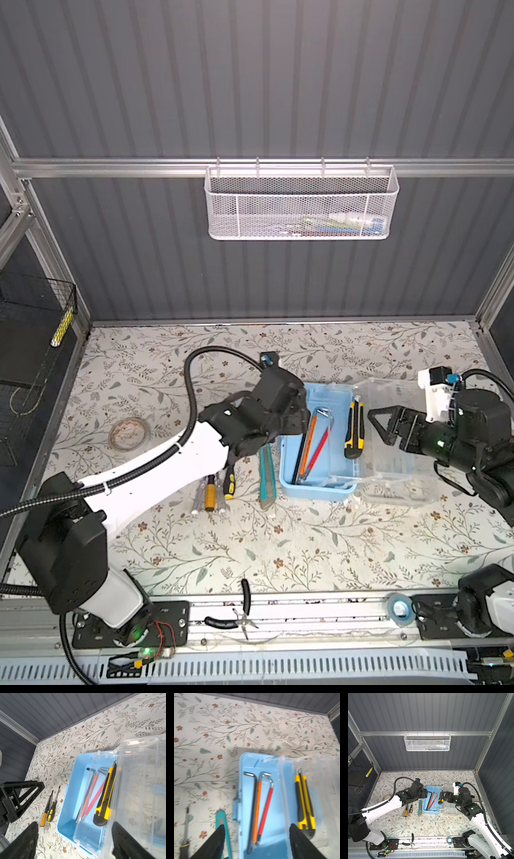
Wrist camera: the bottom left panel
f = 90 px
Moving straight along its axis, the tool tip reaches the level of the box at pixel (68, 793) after 21.0cm.
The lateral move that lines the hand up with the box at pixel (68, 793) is 1.8cm to the left.
